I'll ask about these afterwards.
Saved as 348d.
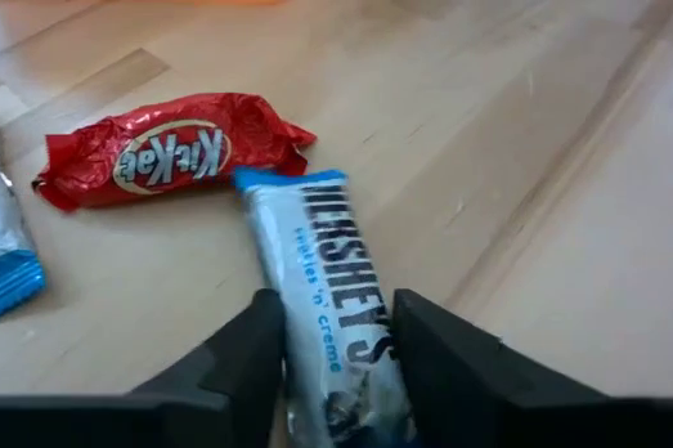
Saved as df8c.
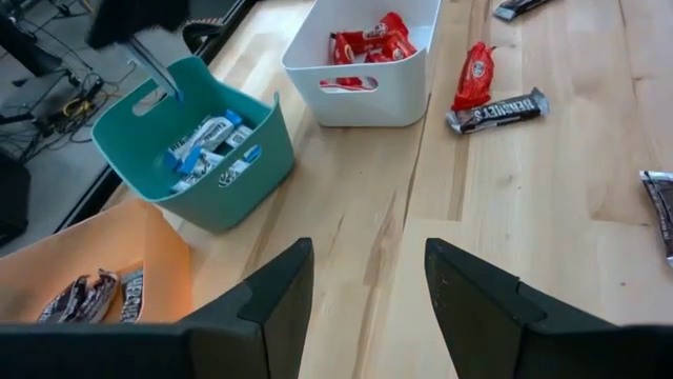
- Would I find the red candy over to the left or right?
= right
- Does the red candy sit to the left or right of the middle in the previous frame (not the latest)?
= left
